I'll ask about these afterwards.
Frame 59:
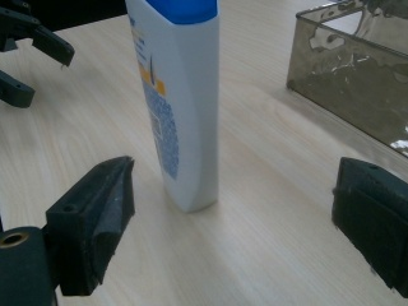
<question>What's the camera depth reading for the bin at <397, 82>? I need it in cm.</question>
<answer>20.4</answer>
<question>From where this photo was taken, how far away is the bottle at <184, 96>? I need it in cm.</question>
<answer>12.4</answer>
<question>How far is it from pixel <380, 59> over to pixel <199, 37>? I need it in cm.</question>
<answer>16.9</answer>
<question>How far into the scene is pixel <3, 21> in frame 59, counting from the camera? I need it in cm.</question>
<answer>26.8</answer>
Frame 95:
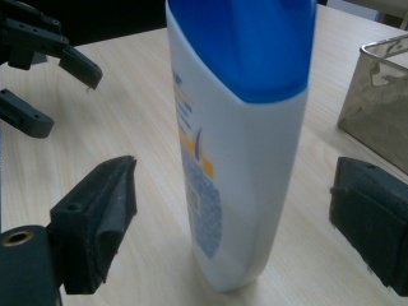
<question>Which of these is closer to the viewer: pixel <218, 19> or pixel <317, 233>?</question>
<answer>pixel <218, 19></answer>
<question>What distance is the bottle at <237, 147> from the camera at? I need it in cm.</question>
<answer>8.0</answer>
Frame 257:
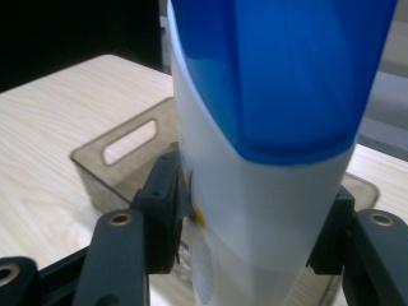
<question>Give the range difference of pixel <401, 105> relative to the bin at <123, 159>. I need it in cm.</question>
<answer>145.2</answer>
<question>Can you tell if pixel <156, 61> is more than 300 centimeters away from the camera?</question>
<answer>no</answer>
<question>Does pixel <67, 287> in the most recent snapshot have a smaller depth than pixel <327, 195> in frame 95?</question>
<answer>yes</answer>
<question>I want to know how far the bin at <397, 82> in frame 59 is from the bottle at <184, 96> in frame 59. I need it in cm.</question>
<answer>17.5</answer>
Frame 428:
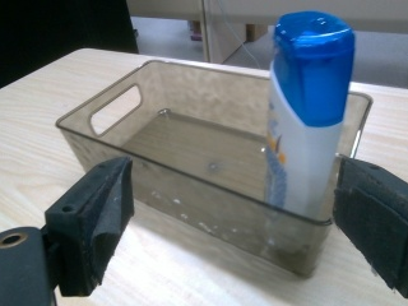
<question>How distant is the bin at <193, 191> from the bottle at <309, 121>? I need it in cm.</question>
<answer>10.6</answer>
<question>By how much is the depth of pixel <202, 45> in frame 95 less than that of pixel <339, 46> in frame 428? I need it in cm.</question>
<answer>4.8</answer>
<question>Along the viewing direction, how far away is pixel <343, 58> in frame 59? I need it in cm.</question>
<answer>23.3</answer>
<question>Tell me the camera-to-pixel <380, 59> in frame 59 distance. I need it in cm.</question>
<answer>20.7</answer>
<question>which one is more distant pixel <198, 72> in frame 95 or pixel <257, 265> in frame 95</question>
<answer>pixel <257, 265> in frame 95</answer>
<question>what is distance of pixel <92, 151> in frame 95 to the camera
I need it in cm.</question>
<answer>25.5</answer>
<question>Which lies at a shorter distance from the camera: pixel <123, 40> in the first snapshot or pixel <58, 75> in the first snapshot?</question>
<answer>pixel <58, 75> in the first snapshot</answer>
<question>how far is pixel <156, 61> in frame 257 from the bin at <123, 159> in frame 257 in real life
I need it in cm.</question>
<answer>129.3</answer>
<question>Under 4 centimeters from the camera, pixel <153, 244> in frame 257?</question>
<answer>no</answer>
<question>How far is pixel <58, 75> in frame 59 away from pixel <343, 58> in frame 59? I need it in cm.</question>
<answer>32.5</answer>
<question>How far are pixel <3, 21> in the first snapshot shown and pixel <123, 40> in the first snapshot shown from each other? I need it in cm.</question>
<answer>17.6</answer>
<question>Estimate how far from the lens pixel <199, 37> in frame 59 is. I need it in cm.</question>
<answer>10.9</answer>
